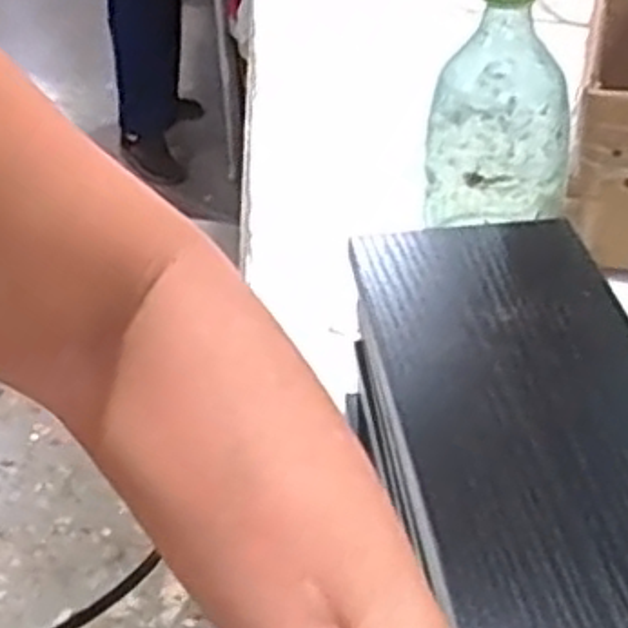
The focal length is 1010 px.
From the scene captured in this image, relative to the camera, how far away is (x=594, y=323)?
467mm

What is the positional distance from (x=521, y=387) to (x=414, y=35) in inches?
38.88

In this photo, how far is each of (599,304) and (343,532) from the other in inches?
9.74

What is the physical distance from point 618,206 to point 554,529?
37.4 centimetres

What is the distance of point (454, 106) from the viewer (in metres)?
0.672

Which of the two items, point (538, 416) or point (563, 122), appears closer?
point (538, 416)

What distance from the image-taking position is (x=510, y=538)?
37.2 centimetres

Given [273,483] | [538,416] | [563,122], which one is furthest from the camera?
[563,122]

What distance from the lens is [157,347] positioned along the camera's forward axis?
291 mm

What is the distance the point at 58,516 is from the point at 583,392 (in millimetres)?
1541

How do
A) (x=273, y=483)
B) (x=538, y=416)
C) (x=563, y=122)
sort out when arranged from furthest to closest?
1. (x=563, y=122)
2. (x=538, y=416)
3. (x=273, y=483)

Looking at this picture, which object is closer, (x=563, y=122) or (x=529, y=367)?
(x=529, y=367)

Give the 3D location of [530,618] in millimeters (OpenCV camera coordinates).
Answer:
(75, 105, 341)

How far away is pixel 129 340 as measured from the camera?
0.974 feet

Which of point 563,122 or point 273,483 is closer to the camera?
point 273,483

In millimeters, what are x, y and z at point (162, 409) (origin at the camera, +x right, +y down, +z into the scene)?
(-43, 27, 285)

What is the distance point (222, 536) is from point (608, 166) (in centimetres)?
48.2

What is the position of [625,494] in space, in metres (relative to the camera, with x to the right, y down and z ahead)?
(0.118, 0.068, 0.377)

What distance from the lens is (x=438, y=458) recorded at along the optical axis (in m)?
0.412

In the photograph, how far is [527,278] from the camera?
504 millimetres

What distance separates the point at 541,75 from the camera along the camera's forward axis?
25.52 inches

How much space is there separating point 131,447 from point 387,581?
0.274 ft

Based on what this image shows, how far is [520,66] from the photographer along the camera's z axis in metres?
0.651
